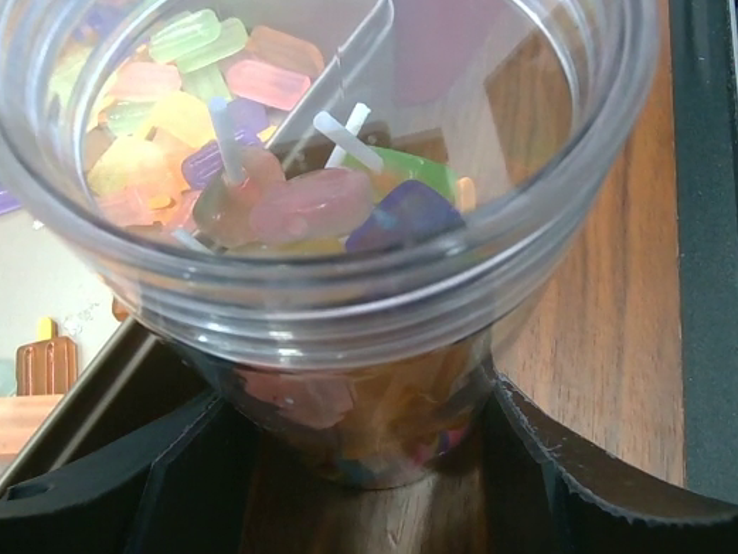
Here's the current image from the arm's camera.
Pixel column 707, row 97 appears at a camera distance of 22.6 centimeters.
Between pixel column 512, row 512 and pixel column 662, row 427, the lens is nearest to pixel column 512, row 512.
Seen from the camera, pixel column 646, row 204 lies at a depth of 18.4 centimeters.
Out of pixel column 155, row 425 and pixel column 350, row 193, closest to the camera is pixel column 350, row 193.
